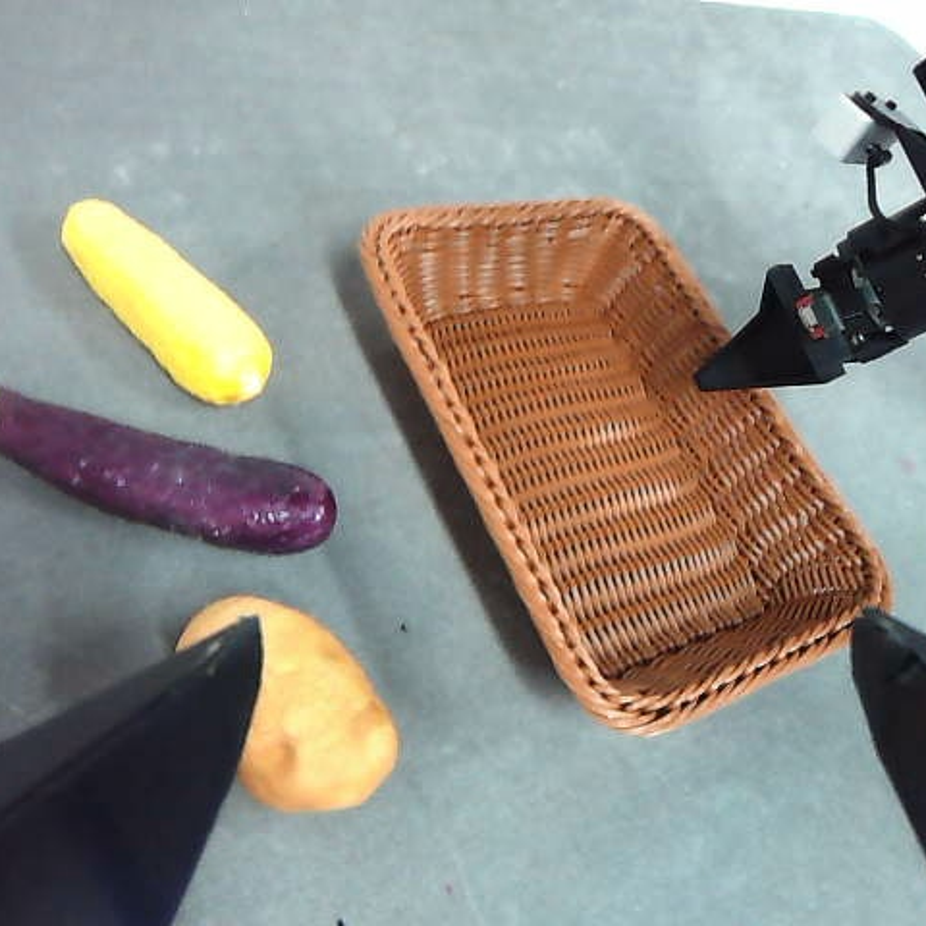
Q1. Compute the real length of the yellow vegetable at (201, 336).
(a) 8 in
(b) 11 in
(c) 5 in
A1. c

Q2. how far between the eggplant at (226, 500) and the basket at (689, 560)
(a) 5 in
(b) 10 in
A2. b

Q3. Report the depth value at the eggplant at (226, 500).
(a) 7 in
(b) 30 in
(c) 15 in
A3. c

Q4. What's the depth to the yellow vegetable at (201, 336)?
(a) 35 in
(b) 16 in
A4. b

